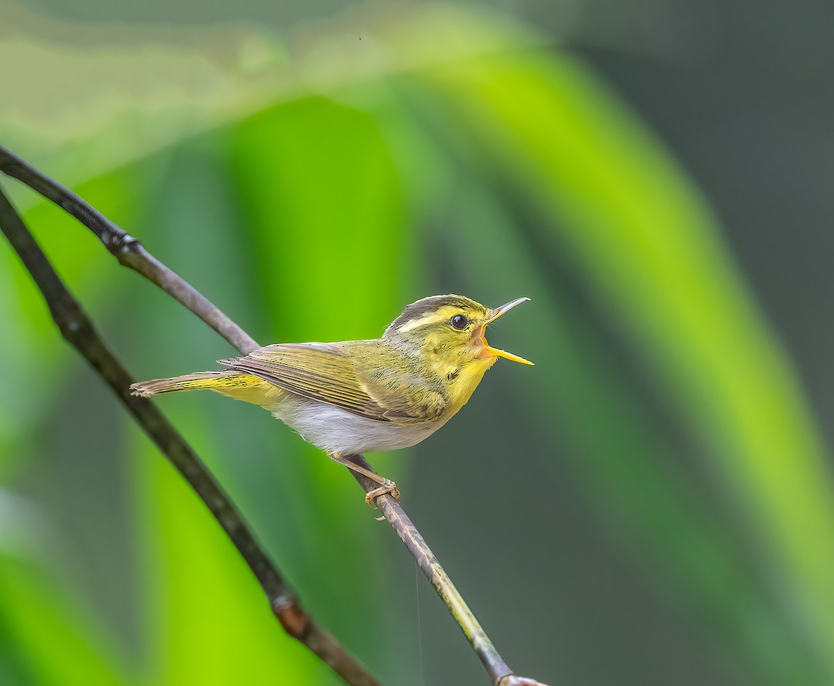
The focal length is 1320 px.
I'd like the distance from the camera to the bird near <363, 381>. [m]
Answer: Around 0.345 m.
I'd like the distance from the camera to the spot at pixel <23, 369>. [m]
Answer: Around 0.385 m.
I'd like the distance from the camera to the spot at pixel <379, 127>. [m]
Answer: Around 0.373 m.
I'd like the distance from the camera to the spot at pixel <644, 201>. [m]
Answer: Around 0.406 m.
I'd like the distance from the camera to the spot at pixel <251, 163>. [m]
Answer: Around 0.374 m.
